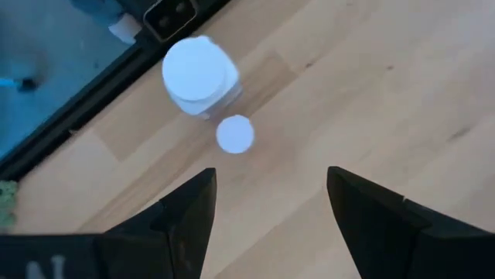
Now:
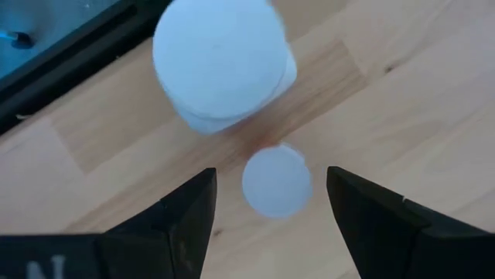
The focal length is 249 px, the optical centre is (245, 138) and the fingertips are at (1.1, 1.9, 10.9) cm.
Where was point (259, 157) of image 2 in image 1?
[225, 122]
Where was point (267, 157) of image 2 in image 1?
[229, 122]
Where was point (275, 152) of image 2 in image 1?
[233, 118]
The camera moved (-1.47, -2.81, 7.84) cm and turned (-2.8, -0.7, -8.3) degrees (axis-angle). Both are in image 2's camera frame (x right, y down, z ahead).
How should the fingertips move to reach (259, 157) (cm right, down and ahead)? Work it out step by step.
Same point in image 1: (225, 122)
Lens distortion: small
Without the rotation = (225, 122) rotated by (2.8, 0.7, 8.3) degrees = (231, 107)
Shift in y = 107 - 157 = -50 px
Pixels from centre = 107 - 138 = -31 px
Depth = (focal length · move down - pixels from centre · move ahead) / shift = (249 · (-2.81) - (-31) · 7.84) / (-50) = (-699.69 - (-243.04)) / (-50) = -456.65 / (-50) = 9.1 cm
Right of the camera = (x - centre x) · depth / focal length = (259 - 245) · 9.1 / 249 = 0.5 cm
Down from the camera = (y - centre y) · depth / focal length = (157 - 138) · 9.1 / 249 = 0.7 cm
From the fingertips = (right, down, depth) - fingertips = (0.5, 0.7, 9.1) - (1.1, 1.9, 10.9) = (-0.6, -1.2, -1.8) cm
If I closed now, would that point be between the fingertips? maybe
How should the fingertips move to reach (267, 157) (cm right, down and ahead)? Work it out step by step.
Same point in image 1: (229, 122)
Lens distortion: small
Without the rotation = (229, 122) rotated by (2.8, 0.7, 8.3) degrees = (235, 108)
Shift in y = 108 - 157 = -49 px
Pixels from centre = 108 - 138 = -30 px
Depth = (focal length · move down - pixels from centre · move ahead) / shift = (249 · (-2.81) - (-30) · 7.84) / (-49) = (-699.69 - (-235.2)) / (-49) = -464.49 / (-49) = 9.5 cm
Right of the camera = (x - centre x) · depth / focal length = (267 - 245) · 9.5 / 249 = 0.8 cm
Down from the camera = (y - centre y) · depth / focal length = (157 - 138) · 9.5 / 249 = 0.7 cm
From the fingertips = (right, down, depth) - fingertips = (0.8, 0.7, 9.5) - (1.1, 1.9, 10.9) = (-0.3, -1.2, -1.4) cm
If I closed now, would that point be between the fingertips? maybe
